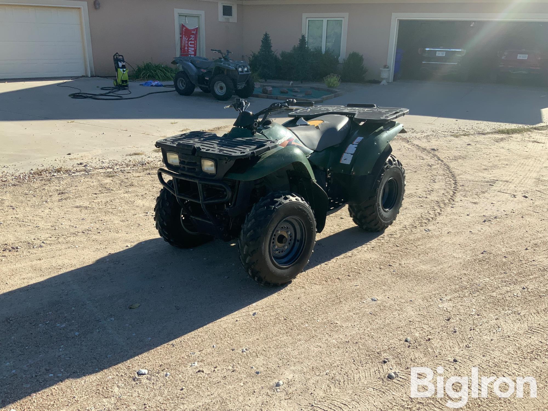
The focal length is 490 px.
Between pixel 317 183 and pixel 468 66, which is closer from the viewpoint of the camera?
pixel 317 183

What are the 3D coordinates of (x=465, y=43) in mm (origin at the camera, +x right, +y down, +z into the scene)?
(8232, -6961, 20875)

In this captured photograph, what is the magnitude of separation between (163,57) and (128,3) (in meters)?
2.26

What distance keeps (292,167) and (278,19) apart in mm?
17865

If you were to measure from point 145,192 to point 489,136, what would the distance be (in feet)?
23.8

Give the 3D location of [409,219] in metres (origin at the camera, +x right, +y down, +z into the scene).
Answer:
(1.62, 0.17, 5.83)

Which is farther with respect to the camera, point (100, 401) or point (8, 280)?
point (8, 280)

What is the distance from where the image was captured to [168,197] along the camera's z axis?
4.64 m

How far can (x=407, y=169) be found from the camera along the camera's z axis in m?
7.79

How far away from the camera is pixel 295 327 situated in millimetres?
3682

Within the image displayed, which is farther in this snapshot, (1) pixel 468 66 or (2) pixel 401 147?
(1) pixel 468 66

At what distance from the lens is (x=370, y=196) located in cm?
507

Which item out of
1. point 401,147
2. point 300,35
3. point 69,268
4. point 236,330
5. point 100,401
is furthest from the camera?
point 300,35

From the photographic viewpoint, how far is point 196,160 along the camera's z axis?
3936mm

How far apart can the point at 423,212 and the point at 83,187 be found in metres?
4.47

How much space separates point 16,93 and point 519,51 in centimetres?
1698

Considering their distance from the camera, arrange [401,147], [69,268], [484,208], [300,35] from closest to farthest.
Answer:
[69,268], [484,208], [401,147], [300,35]

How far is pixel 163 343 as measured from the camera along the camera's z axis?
345 cm

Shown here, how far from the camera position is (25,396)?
291 cm

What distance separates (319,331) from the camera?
143 inches

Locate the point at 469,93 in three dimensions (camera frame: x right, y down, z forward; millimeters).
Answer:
(6546, -3744, 16297)

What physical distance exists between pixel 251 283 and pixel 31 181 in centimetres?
404

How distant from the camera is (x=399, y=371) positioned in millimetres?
3166
